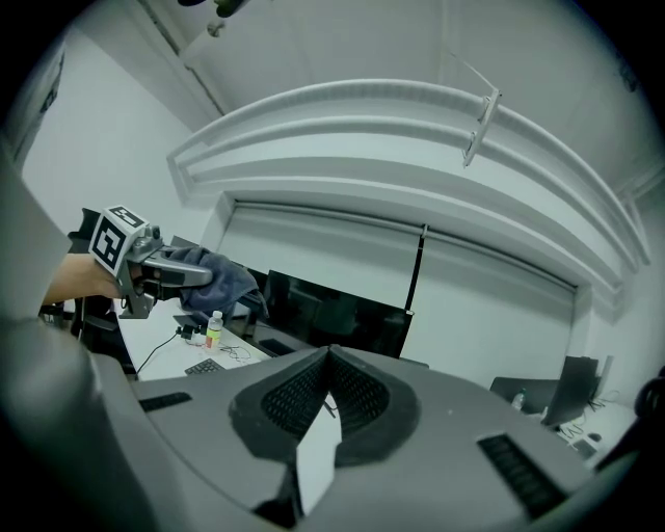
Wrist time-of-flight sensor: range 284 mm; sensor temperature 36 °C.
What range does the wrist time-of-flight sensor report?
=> 284 mm
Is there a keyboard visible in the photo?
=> Yes, there is a keyboard visible.
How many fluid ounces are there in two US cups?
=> 16 US fluid ounces
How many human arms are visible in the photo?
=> There is one human arm visible.
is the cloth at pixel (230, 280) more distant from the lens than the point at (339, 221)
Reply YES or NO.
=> NO.
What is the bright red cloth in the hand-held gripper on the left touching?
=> The cloth is dark blue-grey, not red.
